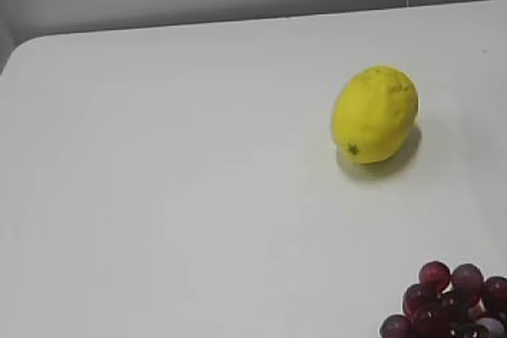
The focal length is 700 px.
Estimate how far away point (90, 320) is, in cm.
44.0
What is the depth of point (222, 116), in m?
0.576
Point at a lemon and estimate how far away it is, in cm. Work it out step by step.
Pixel: (374, 115)
Edge pixels: (375, 66), (375, 163)
Span in pixels = 163 - 66 = 97 px
True span ≈ 6.9 cm
Distance from the camera = focal length × true span / span in pixels = 700 × 6.9 / 97 = 49.8 cm
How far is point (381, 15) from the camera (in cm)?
66.9
